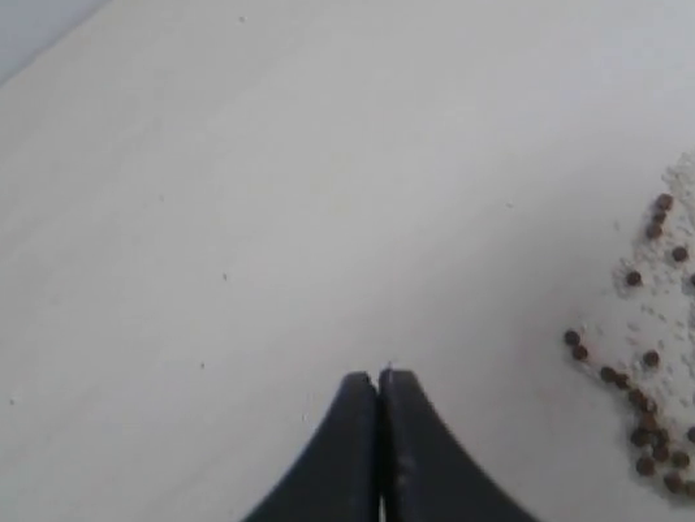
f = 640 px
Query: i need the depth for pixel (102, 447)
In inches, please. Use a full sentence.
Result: Relative to the camera, pixel (102, 447) sits at a depth of 14.0in.
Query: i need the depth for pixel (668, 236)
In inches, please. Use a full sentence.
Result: Relative to the camera, pixel (668, 236) sits at a depth of 13.3in.
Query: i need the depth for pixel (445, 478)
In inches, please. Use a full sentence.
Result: Relative to the camera, pixel (445, 478) sits at a depth of 3.2in.
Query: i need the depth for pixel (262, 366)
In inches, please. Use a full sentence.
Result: Relative to the camera, pixel (262, 366) sits at a depth of 13.9in.
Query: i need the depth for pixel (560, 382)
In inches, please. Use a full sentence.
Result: Relative to the camera, pixel (560, 382) sits at a depth of 12.9in.
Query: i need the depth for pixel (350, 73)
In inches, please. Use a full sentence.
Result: Relative to the camera, pixel (350, 73) sits at a depth of 15.2in.
